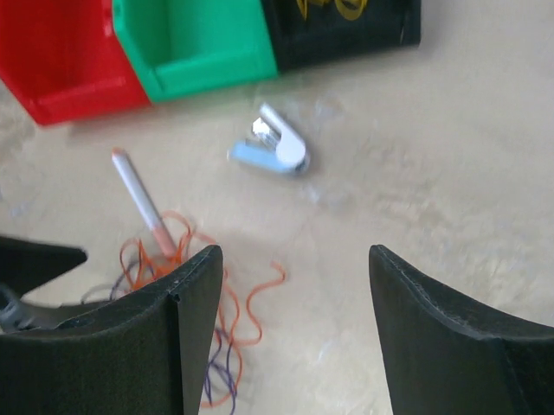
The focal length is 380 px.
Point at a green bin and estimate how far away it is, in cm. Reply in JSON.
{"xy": [196, 42], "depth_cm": 37.2}
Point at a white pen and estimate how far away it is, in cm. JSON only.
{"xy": [122, 162], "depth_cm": 36.4}
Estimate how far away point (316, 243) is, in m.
0.329
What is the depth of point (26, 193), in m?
0.389
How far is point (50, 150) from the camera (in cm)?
39.1
